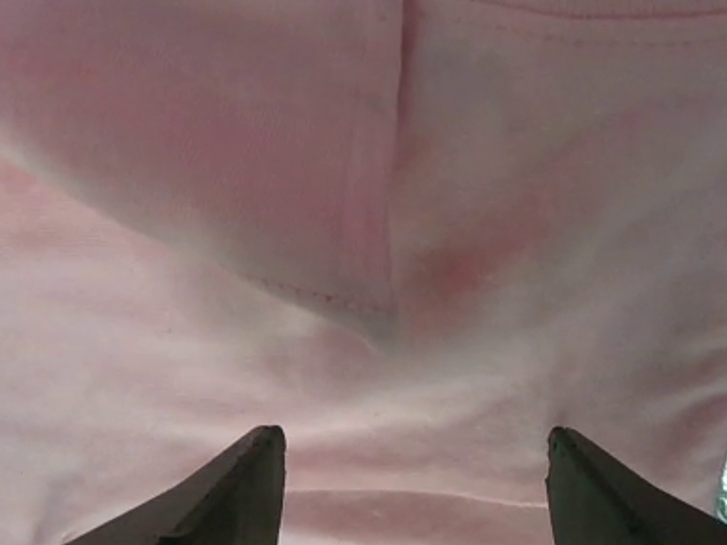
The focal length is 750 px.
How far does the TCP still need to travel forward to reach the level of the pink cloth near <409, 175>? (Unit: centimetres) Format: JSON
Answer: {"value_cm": 1.9}
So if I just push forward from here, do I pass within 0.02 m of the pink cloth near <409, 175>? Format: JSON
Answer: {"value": false}
